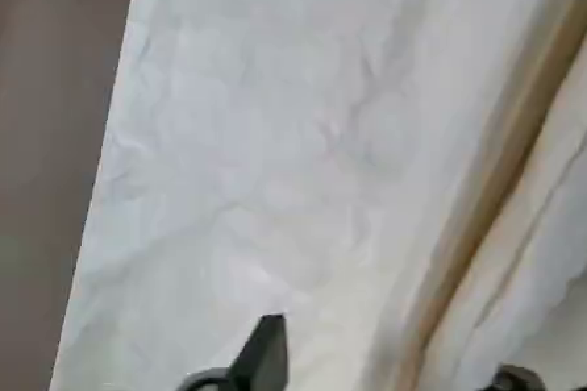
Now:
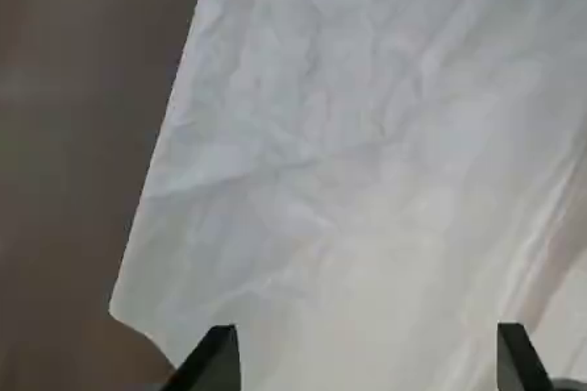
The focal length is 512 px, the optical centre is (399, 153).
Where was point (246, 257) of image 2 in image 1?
[189, 334]
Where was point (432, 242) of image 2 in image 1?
[410, 276]
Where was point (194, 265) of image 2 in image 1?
[132, 354]
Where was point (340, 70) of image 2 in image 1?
[277, 70]
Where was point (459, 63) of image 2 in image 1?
[418, 24]
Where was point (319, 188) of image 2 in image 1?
[264, 227]
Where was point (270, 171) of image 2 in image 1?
[209, 216]
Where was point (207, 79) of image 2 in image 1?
[138, 118]
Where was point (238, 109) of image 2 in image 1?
[171, 147]
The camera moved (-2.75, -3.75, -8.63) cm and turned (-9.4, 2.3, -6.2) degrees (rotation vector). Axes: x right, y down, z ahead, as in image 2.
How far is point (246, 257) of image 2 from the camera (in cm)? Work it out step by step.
In image 1: (189, 334)
Lens distortion: small
Corrected for the turn = (189, 334) rotated by (9.4, -2.3, 6.2) degrees = (160, 223)
Shift in x = 160 - 246 = -86 px
Pixels from centre = 160 - 399 = -239 px
Depth = (focal length * move right - pixels from centre * move ahead) / shift = (512 * (-2.75) - (-239) * (-8.63)) / (-86) = (-1408 - 2062.57) / (-86) = -3470.57 / (-86) = 40.4 cm
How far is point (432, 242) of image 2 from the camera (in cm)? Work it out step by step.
In image 1: (410, 276)
Lens distortion: small
Corrected for the turn = (410, 276) rotated by (9.4, -2.3, 6.2) degrees = (381, 189)
Shift in y = 189 - 242 = -53 px
Pixels from centre = 189 - 153 = 36 px
Depth = (focal length * move down - pixels from centre * move ahead) / shift = (512 * (-3.75) - 36 * (-8.63)) / (-53) = (-1920 - (-310.68)) / (-53) = -1609.32 / (-53) = 30.4 cm
